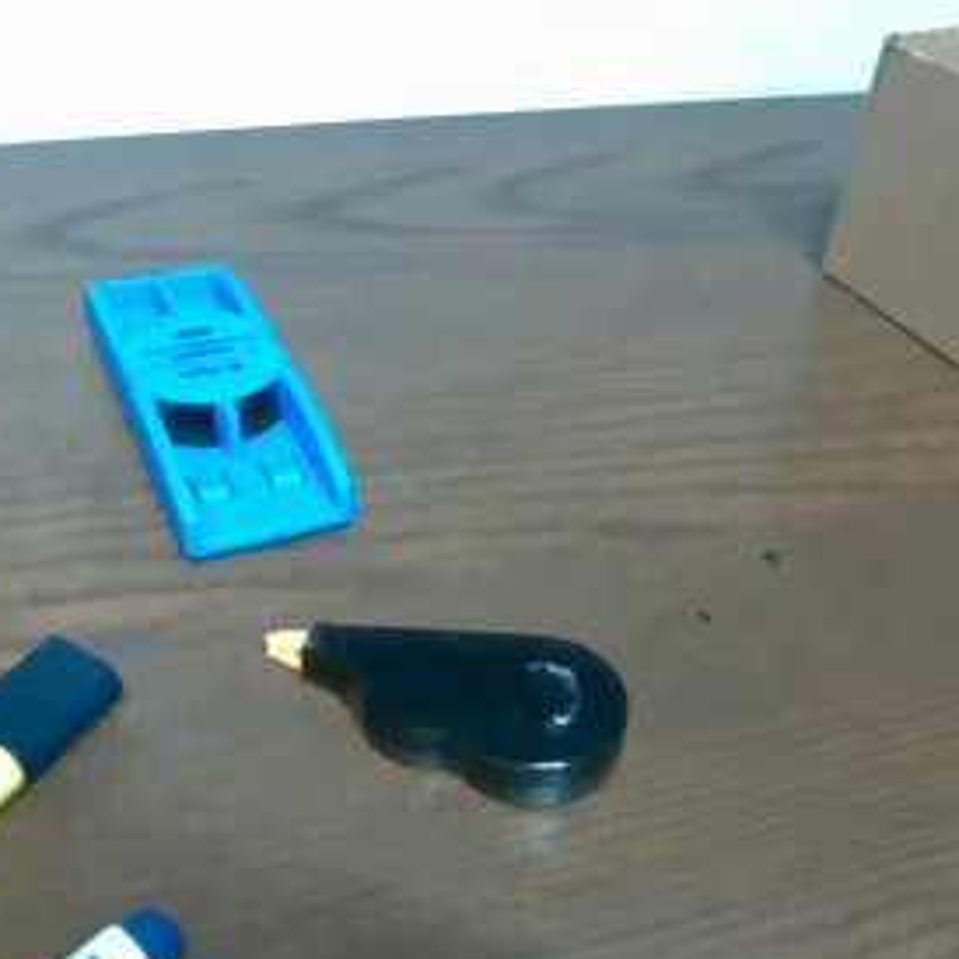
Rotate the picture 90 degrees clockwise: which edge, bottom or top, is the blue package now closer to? top
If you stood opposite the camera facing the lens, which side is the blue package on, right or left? right
